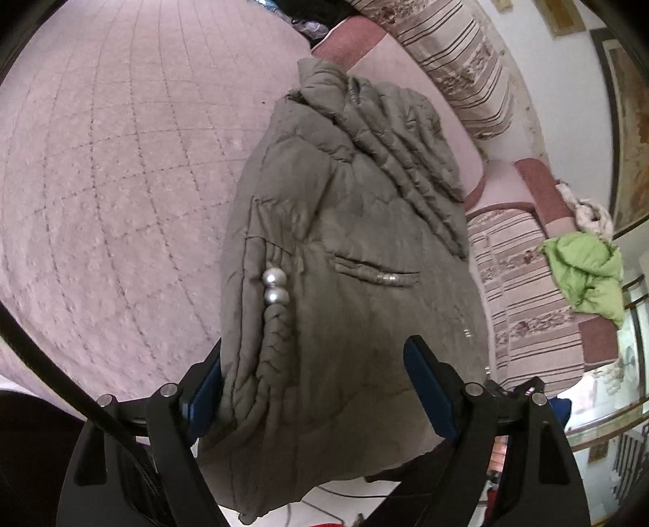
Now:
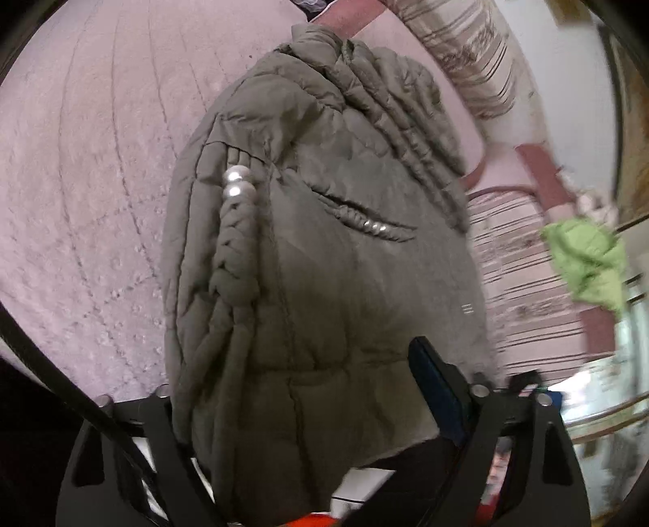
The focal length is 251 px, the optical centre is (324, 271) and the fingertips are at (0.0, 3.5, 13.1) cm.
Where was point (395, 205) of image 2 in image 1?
[402, 252]
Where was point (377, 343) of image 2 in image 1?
[385, 380]
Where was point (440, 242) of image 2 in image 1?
[442, 275]
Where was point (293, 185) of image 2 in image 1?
[318, 261]
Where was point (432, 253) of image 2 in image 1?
[435, 288]
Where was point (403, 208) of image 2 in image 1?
[409, 252]
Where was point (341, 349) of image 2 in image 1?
[354, 391]
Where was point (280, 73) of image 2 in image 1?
[298, 134]
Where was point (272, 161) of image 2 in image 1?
[299, 241]
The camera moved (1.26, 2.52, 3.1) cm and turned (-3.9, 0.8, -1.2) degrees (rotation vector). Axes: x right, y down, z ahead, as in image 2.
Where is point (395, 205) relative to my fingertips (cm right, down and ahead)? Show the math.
Same point in image 1: (402, 252)
Lens distortion: too large to triangulate
Depth by eye: about 21.2 cm
Right of the camera: about 6.4 cm
Down from the camera: about -5.9 cm
Offset = (right, down, depth) - fingertips = (6.4, -5.9, 21.2) - (0.0, 3.5, 13.1) = (6.4, -9.4, 8.1) cm
Would the fingertips close on that exact spot? no
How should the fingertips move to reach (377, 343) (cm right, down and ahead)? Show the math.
Same point in image 1: (385, 380)
Lens distortion: too large to triangulate
Depth by eye: about 14.8 cm
Right of the camera: about 3.3 cm
Down from the camera: about 4.5 cm
Offset = (right, down, depth) - fingertips = (3.3, 4.5, 14.8) - (0.0, 3.5, 13.1) = (3.3, 1.0, 1.7) cm
Would the fingertips close on that exact spot? maybe
